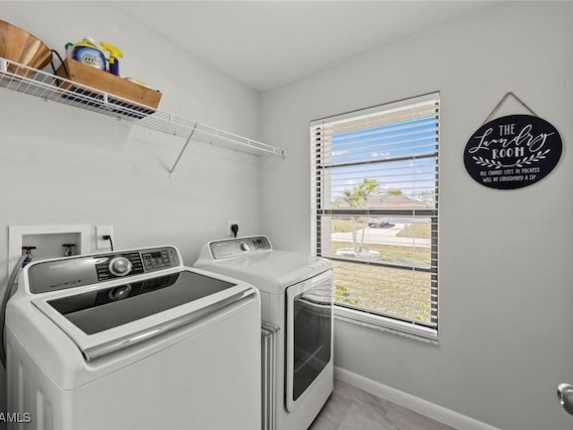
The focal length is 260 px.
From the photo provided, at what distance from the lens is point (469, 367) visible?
161 cm

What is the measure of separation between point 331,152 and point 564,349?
1.80m

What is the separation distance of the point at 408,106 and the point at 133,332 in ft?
6.49

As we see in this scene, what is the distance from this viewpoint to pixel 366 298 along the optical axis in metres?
2.02

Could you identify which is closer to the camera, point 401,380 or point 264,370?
point 264,370

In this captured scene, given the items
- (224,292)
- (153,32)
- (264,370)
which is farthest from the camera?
(153,32)

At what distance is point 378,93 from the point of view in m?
1.91

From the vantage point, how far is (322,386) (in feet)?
5.88

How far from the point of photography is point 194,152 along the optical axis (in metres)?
1.93

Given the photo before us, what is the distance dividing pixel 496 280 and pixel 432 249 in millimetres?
366

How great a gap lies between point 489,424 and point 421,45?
2.37m

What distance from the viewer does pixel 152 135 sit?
66.6 inches

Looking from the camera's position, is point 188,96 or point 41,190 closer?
point 41,190

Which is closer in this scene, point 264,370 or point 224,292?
point 224,292

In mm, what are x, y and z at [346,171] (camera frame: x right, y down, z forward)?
(483, -347, 2106)

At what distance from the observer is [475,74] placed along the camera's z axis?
1570 mm

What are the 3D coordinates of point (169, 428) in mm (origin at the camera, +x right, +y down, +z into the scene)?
(-359, 656, 803)

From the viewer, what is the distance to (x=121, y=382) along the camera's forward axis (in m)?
0.70

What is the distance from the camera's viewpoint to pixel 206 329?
36.6 inches

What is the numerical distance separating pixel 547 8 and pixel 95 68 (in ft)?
7.40

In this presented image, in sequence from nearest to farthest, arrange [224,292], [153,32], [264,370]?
[224,292] → [264,370] → [153,32]

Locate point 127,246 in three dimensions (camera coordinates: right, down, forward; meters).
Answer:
(-0.95, 0.19, 1.55)

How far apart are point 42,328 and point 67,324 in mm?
60
